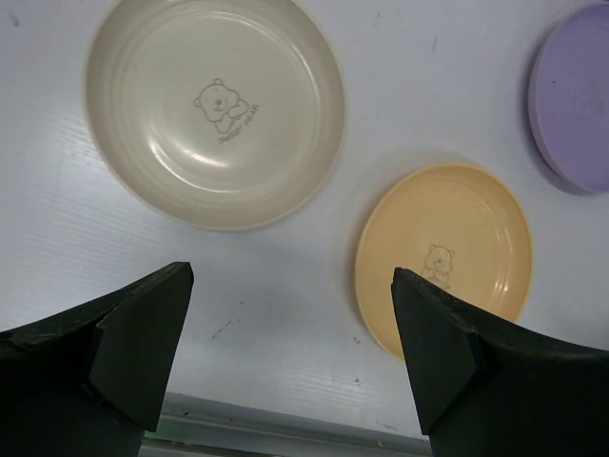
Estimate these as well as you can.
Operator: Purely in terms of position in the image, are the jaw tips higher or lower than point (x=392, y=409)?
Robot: Higher
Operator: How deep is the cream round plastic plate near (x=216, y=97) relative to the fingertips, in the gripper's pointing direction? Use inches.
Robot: 7.7 inches
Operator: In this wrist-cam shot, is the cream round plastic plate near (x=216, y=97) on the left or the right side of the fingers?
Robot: Left
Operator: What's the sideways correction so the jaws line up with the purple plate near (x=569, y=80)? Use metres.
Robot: 0.293 metres right
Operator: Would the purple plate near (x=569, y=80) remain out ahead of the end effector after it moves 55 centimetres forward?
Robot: No
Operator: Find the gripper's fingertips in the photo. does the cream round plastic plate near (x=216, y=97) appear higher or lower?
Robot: Higher
